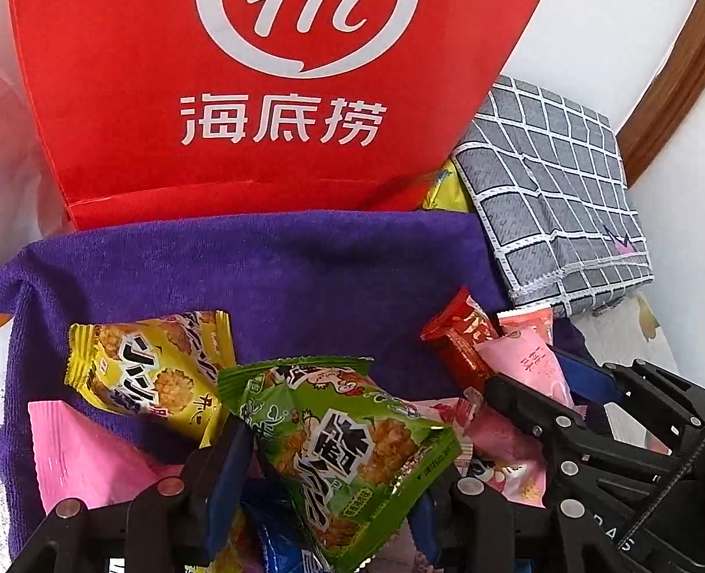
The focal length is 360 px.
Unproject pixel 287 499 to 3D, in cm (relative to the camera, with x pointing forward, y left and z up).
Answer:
(11.3, 2.3, -7.8)

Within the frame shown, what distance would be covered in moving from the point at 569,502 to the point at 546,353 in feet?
0.354

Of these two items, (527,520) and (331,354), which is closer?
(527,520)

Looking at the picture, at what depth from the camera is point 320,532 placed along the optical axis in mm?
82

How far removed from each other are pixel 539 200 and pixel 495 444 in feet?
0.636

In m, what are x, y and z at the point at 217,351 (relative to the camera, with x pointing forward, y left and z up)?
(0.154, 0.062, -0.029)

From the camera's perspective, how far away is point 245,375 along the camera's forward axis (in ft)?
0.360

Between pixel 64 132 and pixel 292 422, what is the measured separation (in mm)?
150

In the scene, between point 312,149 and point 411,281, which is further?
point 411,281

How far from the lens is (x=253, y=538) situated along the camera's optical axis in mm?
100

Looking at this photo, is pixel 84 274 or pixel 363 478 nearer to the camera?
pixel 363 478

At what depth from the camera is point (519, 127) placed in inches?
11.43

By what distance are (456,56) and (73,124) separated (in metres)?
0.174

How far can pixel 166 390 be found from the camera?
0.369 feet

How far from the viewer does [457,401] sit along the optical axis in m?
0.159

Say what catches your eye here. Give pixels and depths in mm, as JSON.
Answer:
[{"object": "green pack", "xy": [349, 459], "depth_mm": 81}, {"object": "purple towel", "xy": [267, 273], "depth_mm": 195}]

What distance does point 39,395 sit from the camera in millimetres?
107

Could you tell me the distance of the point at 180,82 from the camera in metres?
0.115
